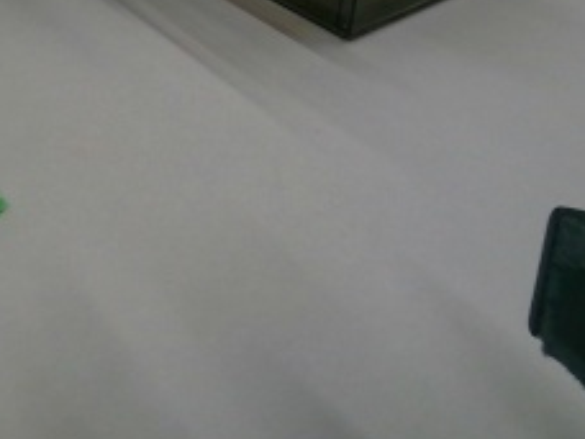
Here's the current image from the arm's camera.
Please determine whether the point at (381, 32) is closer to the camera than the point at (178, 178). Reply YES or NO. NO
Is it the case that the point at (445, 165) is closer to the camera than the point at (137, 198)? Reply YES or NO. NO
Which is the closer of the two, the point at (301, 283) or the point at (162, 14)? point at (301, 283)
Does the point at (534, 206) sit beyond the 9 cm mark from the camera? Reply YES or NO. YES
